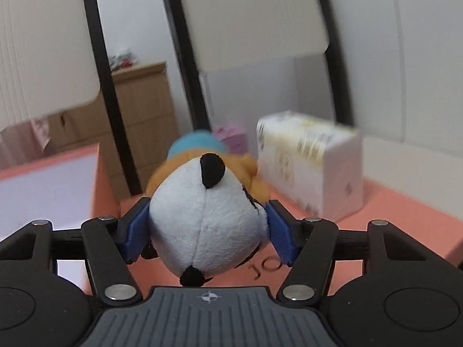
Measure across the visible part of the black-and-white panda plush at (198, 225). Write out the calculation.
Real size ≈ 4.8 cm
Edges: (160, 258), (244, 187)
Size in the image = sqrt((244 - 160)^2 + (258 - 187)^2) = 110 px
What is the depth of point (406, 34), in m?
0.419
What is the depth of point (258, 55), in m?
0.512
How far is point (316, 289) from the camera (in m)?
0.061
